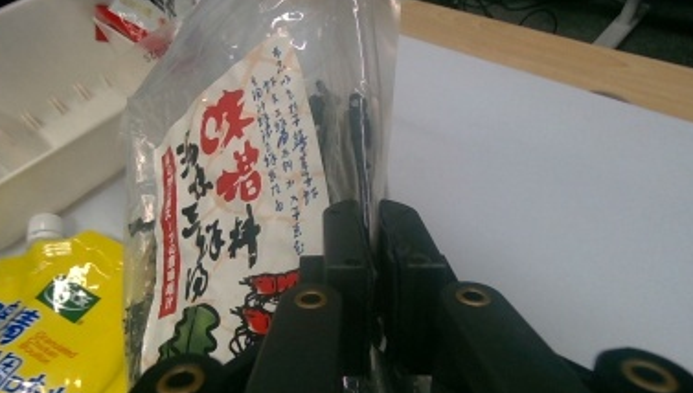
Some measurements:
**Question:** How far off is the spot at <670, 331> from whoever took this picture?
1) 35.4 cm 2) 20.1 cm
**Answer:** 2

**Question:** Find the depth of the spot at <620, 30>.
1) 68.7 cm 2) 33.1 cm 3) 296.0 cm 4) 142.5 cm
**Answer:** 4

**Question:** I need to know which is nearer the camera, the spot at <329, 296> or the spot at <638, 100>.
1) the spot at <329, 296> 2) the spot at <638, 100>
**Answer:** 1

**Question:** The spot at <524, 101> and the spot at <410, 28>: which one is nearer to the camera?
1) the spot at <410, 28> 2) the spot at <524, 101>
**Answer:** 2

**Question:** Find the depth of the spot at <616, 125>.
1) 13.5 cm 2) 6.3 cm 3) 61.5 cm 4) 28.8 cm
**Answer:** 4

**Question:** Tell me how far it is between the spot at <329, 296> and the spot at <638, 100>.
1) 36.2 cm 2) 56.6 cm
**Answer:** 1

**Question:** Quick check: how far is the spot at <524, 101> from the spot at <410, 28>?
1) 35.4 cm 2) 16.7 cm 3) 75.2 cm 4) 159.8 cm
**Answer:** 2

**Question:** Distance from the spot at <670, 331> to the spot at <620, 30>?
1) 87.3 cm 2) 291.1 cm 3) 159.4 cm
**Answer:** 3

